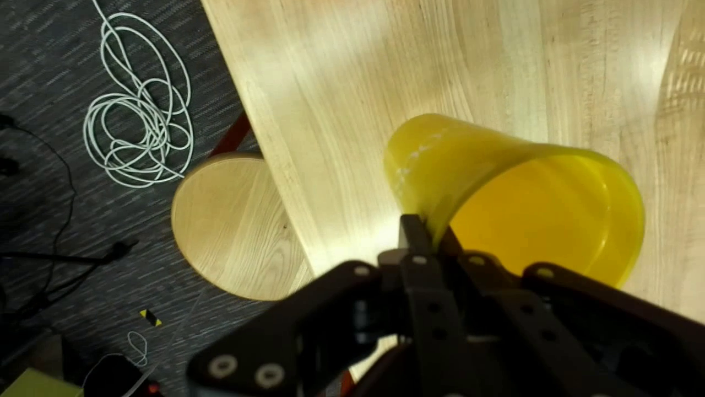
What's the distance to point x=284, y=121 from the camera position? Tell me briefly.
Measured from the camera, point x=284, y=121 is 0.34 meters away.
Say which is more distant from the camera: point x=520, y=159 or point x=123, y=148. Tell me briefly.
Of point x=520, y=159 and point x=123, y=148, the more remote from the camera is point x=123, y=148.
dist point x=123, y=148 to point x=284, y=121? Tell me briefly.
The distance separating point x=123, y=148 and point x=284, y=121 is roughly 1.37 meters.
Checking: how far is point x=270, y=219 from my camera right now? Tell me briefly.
In camera coordinates, point x=270, y=219 has a depth of 0.76 meters.
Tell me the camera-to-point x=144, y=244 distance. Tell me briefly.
From the lens, point x=144, y=244 is about 1.67 meters away.
